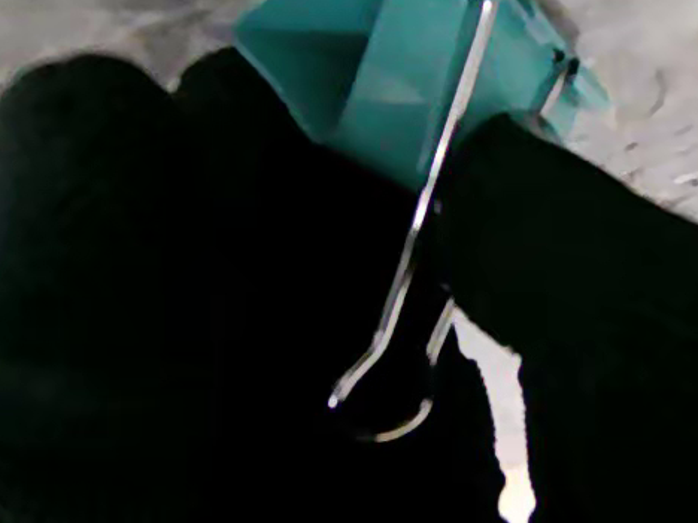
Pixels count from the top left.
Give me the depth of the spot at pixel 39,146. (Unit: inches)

2.6 inches

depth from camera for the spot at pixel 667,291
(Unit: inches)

2.7 inches

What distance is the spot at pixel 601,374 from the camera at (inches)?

2.7 inches

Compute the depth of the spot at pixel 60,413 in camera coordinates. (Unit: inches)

2.7 inches

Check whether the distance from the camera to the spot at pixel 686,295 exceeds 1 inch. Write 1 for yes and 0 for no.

1

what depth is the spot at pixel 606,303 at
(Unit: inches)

2.8 inches

